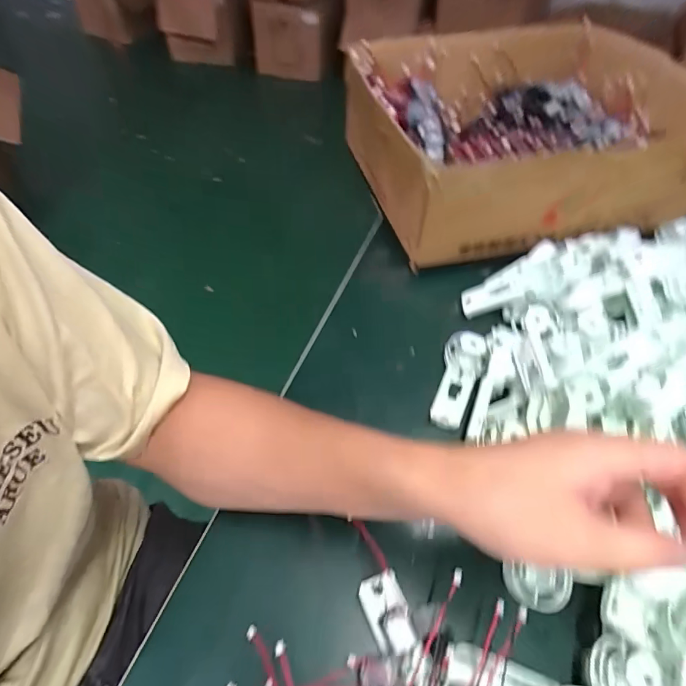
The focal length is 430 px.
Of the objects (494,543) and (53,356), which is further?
(53,356)

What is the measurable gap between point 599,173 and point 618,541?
373mm

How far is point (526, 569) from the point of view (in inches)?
10.82

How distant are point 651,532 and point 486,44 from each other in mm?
647

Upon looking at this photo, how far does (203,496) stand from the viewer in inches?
11.52

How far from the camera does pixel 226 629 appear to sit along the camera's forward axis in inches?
11.37

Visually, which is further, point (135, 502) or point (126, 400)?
point (135, 502)

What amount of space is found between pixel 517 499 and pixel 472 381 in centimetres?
19.8

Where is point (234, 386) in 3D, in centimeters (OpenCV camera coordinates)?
(-8.1, 3.3, 32.0)

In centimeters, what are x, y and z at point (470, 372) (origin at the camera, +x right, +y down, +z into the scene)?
(11.4, 2.8, 39.1)

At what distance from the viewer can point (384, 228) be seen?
52.2 cm

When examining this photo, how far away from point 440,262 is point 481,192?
8.6 centimetres

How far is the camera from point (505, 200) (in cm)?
43.0

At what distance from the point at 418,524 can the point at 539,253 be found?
30.5cm

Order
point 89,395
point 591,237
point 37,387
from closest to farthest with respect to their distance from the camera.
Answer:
point 37,387 → point 89,395 → point 591,237

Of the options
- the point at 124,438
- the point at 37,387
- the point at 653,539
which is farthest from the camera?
the point at 124,438

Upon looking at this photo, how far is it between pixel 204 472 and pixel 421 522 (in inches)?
6.45

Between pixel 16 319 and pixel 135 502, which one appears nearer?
pixel 16 319

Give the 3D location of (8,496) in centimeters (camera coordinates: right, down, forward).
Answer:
(-19.1, 8.7, 23.7)

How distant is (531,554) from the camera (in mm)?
199

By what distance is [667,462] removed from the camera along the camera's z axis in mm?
203

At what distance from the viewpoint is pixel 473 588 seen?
0.297 metres

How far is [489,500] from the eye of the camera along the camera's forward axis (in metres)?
0.202
